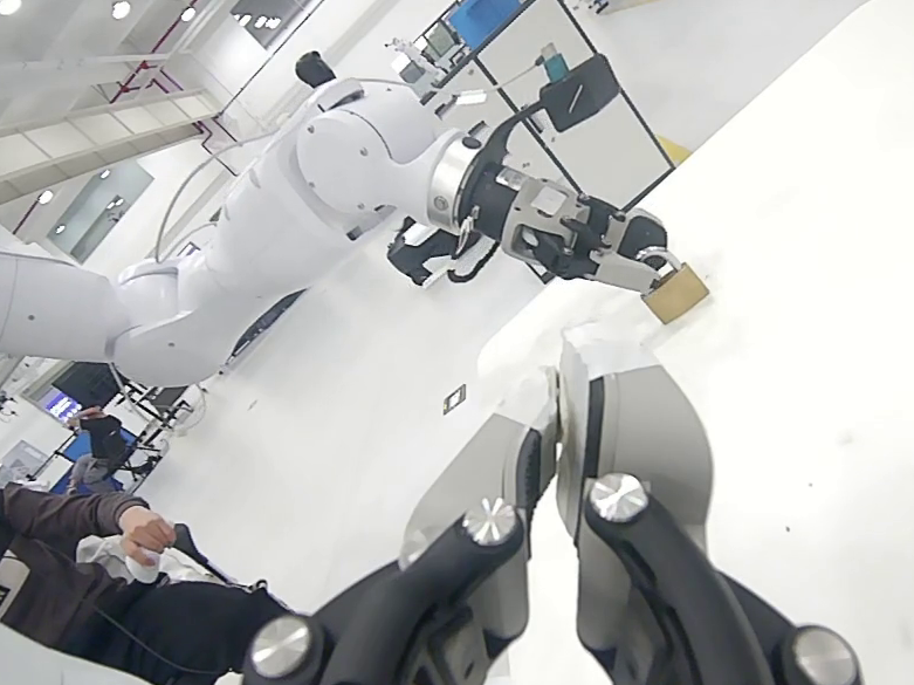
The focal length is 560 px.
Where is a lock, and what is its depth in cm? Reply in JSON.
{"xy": [682, 289], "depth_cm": 43.9}
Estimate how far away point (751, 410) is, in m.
0.329
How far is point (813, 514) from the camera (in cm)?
26.0
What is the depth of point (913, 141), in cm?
38.4
